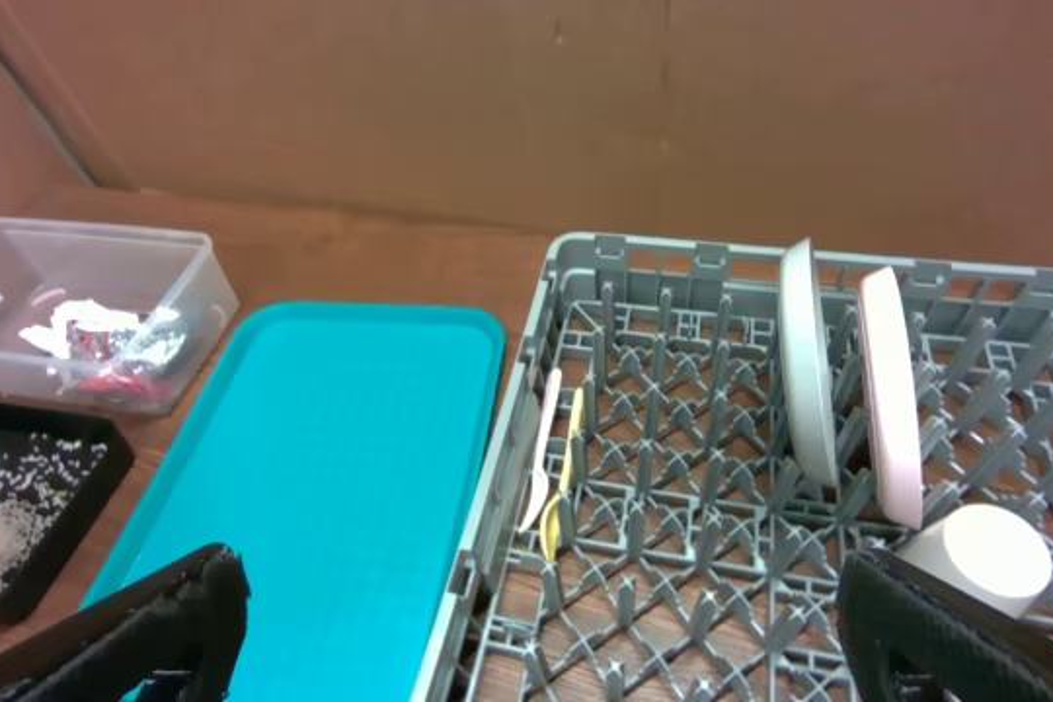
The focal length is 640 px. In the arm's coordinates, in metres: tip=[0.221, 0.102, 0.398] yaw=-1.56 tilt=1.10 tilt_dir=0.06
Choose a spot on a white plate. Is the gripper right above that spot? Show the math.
White plate: pixel (804, 338)
Going straight down, the gripper lands: below the picture
Offset right in the picture ≈ 0.142 m
Offset up in the picture ≈ 0.218 m
Picture right, in the arm's axes = (cos(yaw), sin(yaw)) = (cos(-1.56), sin(-1.56)) = (0.011, -1.000)
Picture up, in the arm's axes = (-sin(yaw), cos(yaw)) = (1.000, 0.011)
Move = offset right * picture right + offset up * picture up = 0.142 * (0.011, -1.000) + 0.218 * (1.000, 0.011) = (0.220, -0.140) m
New position = tip + move = (0.221, 0.102) + (0.220, -0.140) = (0.441, -0.038) m
Length of the move = sqrt(0.220^2 + (-0.140)^2) = 0.261 m
Lined up (within 0.02 m)? 0.261 >= 0.02, so no
